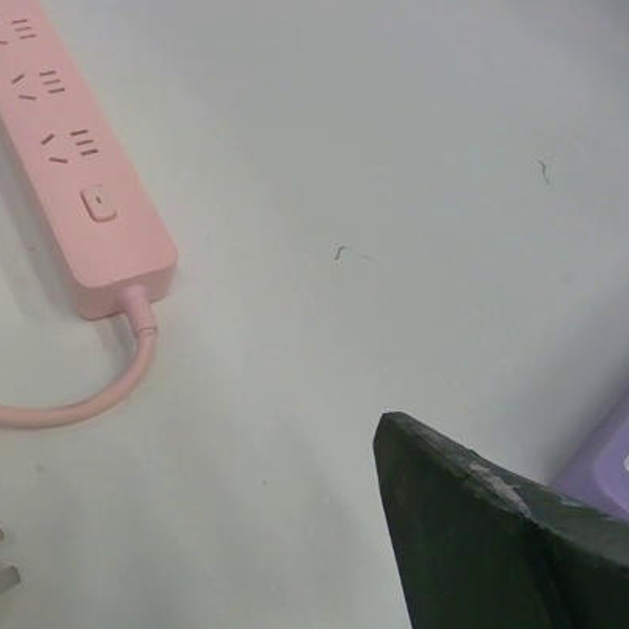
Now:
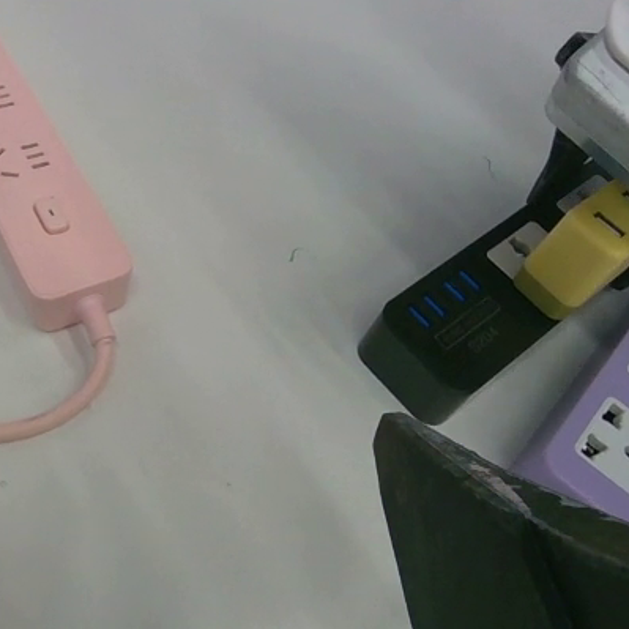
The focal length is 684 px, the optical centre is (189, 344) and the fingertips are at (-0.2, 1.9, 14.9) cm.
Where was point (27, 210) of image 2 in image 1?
[74, 197]
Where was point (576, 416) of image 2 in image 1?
[626, 431]
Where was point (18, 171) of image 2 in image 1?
[66, 157]
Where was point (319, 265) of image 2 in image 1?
[365, 264]
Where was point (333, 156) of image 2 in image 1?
[385, 155]
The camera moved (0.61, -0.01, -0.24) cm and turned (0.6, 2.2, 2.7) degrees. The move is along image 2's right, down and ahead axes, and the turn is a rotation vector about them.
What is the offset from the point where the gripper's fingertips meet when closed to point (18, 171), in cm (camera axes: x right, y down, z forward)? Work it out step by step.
Same point in image 1: (66, 157)
Lens distortion: small, but the point shifts too little to triangulate reliably
Depth ~ 29.2 cm
Right of the camera = (x - centre x) * depth / focal length = (18 - 189) * 29.2 / 684 = -7.3 cm
Down from the camera = (y - centre y) * depth / focal length = (171 - 344) * 29.2 / 684 = -7.4 cm
Offset = (right, down, depth) - fingertips = (-7.3, -7.4, 29.2) - (-0.2, 1.9, 14.9) = (-7.1, -9.3, 14.3) cm
Between the fingers? no
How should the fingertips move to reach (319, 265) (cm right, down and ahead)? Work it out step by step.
Same point in image 1: (365, 264)
Lens distortion: small, but the point shifts too little to triangulate reliably
Depth ~ 32.0 cm
Right of the camera = (x - centre x) * depth / focal length = (319 - 189) * 32.0 / 684 = 6.1 cm
Down from the camera = (y - centre y) * depth / focal length = (265 - 344) * 32.0 / 684 = -3.7 cm
Offset = (right, down, depth) - fingertips = (6.1, -3.7, 32.0) - (-0.2, 1.9, 14.9) = (6.3, -5.6, 17.1) cm
Between the fingers? no
